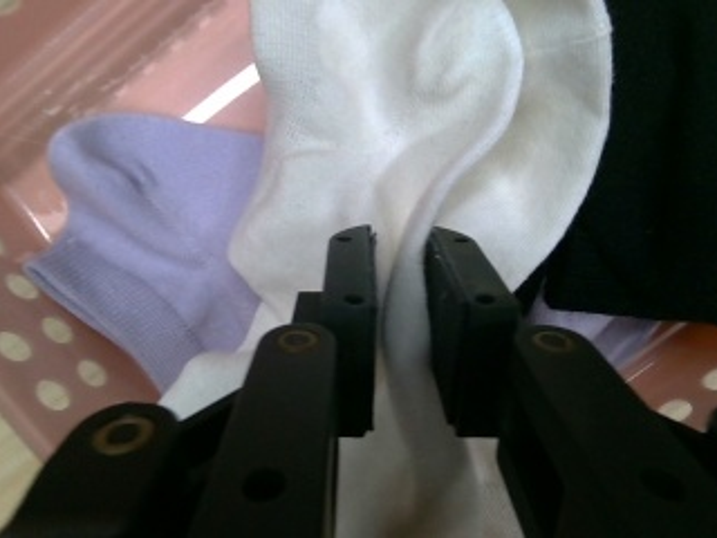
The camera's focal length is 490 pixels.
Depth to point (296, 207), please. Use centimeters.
11.6 centimeters
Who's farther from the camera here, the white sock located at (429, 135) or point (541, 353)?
the white sock located at (429, 135)
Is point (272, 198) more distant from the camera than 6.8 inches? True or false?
false
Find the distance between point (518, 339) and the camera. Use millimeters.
74 millimeters
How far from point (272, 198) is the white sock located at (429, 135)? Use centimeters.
3.9 centimeters
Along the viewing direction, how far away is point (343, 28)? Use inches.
4.2 inches
